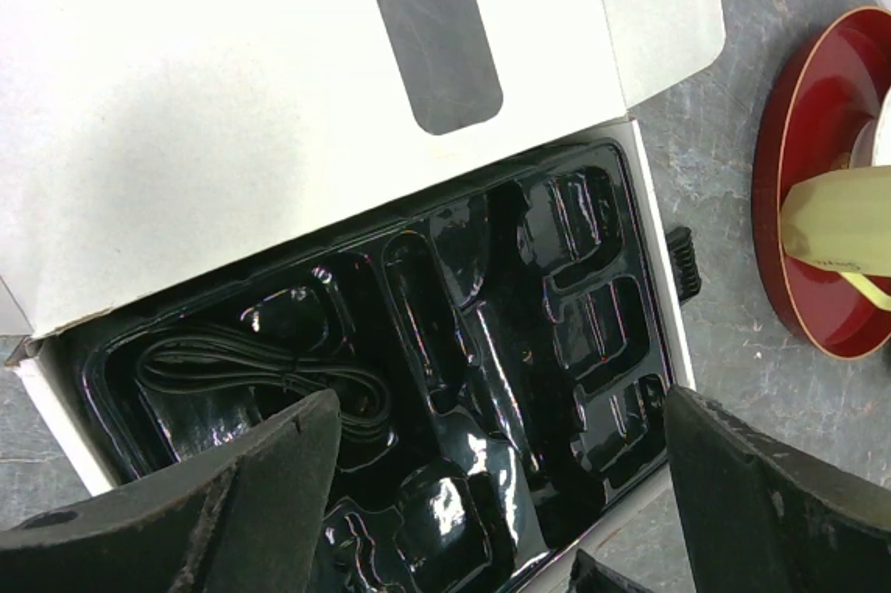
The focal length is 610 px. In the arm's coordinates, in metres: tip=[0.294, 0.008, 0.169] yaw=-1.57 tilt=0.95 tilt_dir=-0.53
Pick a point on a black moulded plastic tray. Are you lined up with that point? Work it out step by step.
Black moulded plastic tray: at (493, 290)
Going straight down, the gripper lands at: (327, 345)
Offset right in the image ≈ 0.080 m
Offset up in the image ≈ 0.021 m
Image right, in the arm's axes = (cos(yaw), sin(yaw)) = (cos(-1.57), sin(-1.57)) = (0.001, -1.000)
Image up, in the arm's axes = (-sin(yaw), cos(yaw)) = (1.000, 0.001)
Move = offset right · image right + offset up · image up = 0.080 · (0.001, -1.000) + 0.021 · (1.000, 0.001) = (0.021, -0.080) m
Goal = tip + move = (0.294, 0.008) + (0.021, -0.080) = (0.315, -0.072) m
Length of the move = √(0.021² + (-0.080)²) = 0.083 m
Lined up (within 0.02 m)? 0.083 ≥ 0.02, so no
